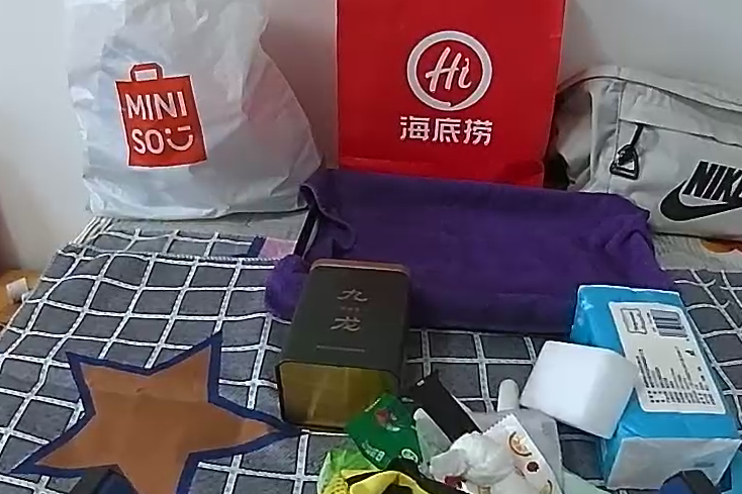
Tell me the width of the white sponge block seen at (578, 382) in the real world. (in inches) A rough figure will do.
2 inches
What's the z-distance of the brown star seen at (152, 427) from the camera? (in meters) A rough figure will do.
0.40 meters
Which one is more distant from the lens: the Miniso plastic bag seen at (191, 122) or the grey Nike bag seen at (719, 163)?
the grey Nike bag
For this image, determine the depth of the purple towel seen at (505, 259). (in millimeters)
595 millimeters
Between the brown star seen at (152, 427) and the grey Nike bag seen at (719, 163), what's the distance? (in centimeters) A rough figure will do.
62 centimeters
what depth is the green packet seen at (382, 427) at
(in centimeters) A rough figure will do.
37 centimeters
